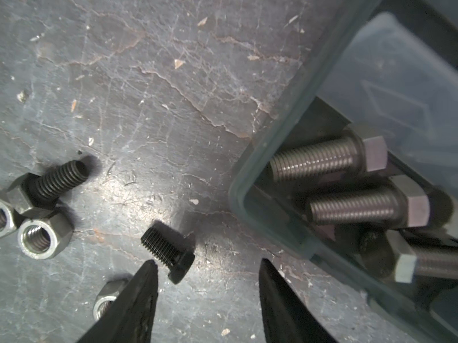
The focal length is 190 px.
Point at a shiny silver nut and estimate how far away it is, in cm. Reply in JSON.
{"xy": [43, 235], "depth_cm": 12.1}
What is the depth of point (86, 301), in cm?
13.1
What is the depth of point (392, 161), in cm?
10.9
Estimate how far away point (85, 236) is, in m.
0.124
